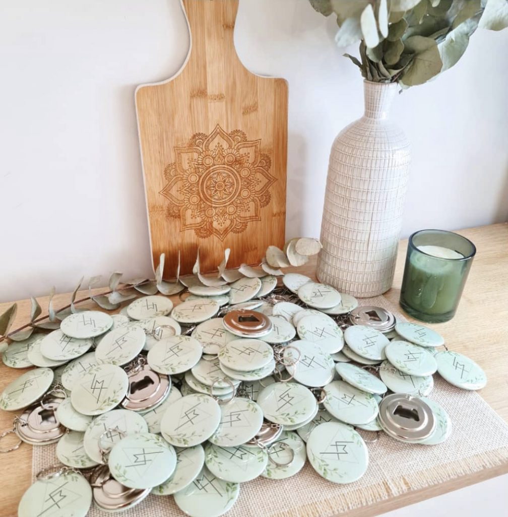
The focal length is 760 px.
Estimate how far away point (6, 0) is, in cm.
76.2
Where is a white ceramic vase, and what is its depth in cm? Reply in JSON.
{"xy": [365, 198], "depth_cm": 84.2}
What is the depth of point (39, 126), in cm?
82.1
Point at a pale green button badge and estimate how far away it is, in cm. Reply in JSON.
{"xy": [142, 460], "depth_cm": 68.0}
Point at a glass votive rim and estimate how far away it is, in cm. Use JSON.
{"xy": [443, 245], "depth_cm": 89.4}
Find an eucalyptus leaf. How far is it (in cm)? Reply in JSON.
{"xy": [456, 43], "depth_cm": 78.5}
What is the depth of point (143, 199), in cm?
89.7
